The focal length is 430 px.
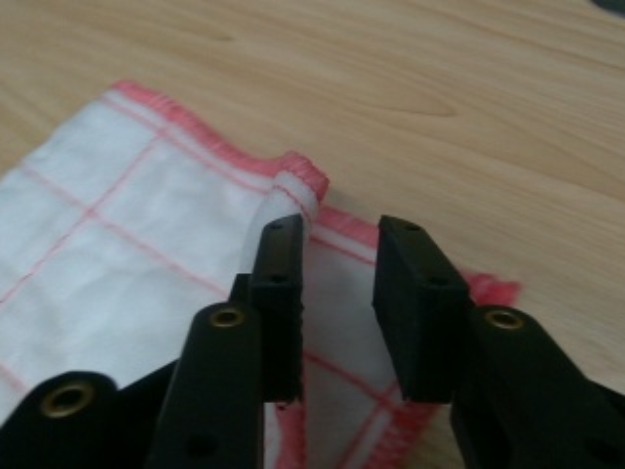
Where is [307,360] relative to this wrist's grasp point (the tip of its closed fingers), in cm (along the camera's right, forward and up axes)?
(-0.6, 0.0, -2.7)

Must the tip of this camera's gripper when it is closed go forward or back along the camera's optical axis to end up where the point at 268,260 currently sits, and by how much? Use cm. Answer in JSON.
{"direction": "back", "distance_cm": 3.2}

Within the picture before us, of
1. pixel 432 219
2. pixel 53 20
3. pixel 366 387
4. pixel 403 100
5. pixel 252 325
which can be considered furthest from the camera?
pixel 53 20

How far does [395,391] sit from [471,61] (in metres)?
0.128

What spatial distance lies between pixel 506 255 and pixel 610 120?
0.224 feet

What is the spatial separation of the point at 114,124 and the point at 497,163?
0.442ft

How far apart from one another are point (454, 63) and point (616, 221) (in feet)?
0.265

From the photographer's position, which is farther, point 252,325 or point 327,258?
point 327,258

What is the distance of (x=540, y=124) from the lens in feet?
0.489

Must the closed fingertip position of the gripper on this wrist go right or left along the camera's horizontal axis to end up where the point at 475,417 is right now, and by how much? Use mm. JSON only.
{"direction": "right", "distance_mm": 21}

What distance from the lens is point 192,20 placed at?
0.188 metres

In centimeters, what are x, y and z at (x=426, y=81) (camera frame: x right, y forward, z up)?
(4.3, 16.2, 5.8)

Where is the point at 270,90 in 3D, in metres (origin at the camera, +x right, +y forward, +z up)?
(-0.016, 0.164, 0.056)

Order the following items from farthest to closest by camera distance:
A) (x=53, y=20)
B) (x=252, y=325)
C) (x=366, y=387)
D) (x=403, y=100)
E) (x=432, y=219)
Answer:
(x=53, y=20)
(x=403, y=100)
(x=432, y=219)
(x=366, y=387)
(x=252, y=325)

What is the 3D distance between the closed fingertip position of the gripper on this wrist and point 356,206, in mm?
30

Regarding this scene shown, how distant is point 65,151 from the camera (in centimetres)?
14.8

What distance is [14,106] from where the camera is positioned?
0.168 m

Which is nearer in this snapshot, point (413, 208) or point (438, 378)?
point (438, 378)

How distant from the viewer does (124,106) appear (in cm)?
15.6

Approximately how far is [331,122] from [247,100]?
0.034 metres

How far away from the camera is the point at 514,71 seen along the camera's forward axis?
0.162m

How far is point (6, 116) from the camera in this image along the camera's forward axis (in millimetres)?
165

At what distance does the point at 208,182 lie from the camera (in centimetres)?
12.9

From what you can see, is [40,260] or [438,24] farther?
[438,24]

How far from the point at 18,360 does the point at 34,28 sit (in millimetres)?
164

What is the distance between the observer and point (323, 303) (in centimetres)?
10.6

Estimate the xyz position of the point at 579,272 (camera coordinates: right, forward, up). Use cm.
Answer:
(7.5, 12.2, -1.1)
